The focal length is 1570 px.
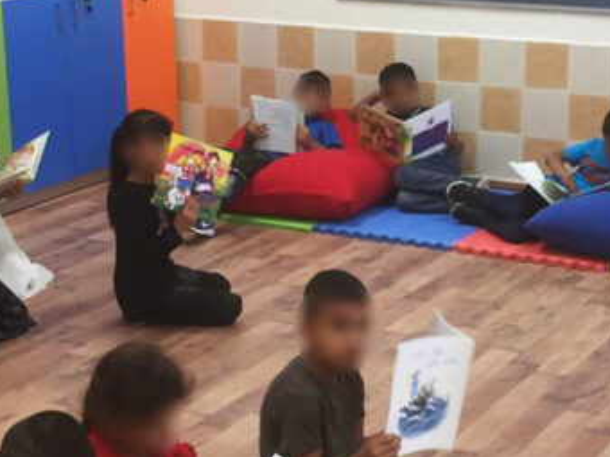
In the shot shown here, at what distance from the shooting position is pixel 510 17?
23.2 feet

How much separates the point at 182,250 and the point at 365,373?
1664 mm

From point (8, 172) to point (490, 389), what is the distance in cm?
174

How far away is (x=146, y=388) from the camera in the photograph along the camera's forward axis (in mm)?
2911

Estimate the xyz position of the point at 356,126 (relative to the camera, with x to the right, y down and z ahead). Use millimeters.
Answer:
(232, -458, 7137)

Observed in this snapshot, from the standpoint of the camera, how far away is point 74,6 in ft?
23.5

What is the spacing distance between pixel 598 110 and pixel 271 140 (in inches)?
57.8

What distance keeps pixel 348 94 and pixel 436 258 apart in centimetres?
141

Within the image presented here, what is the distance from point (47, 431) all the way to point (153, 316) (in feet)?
9.02

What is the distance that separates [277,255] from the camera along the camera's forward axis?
6.38m

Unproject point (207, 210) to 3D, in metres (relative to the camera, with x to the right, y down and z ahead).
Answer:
(-0.34, -0.06, 5.53)

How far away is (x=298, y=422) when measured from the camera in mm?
3323

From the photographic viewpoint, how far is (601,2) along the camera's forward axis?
6835 millimetres

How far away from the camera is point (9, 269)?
5351 mm

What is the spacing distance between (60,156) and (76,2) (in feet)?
2.27

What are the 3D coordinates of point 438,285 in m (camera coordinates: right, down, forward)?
(0.51, 0.22, 5.93)

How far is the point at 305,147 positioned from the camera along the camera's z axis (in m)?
7.05

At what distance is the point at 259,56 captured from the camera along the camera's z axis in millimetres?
7673
